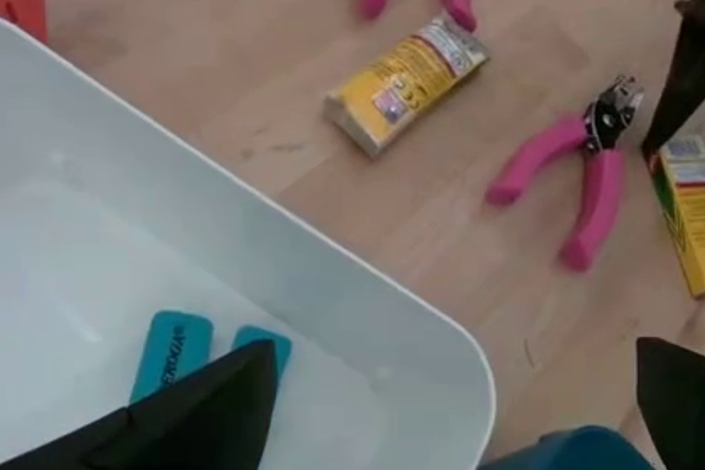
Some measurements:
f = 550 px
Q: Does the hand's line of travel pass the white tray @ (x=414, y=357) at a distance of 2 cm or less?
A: No.
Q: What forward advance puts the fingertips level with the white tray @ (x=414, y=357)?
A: 68 mm.
